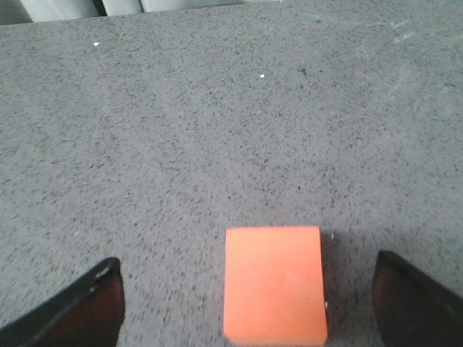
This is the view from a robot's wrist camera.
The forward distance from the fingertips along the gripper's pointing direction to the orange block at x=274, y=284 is 0.091 metres.
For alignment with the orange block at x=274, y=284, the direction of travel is right.
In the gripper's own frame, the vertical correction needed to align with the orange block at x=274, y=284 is 0.066 metres down.
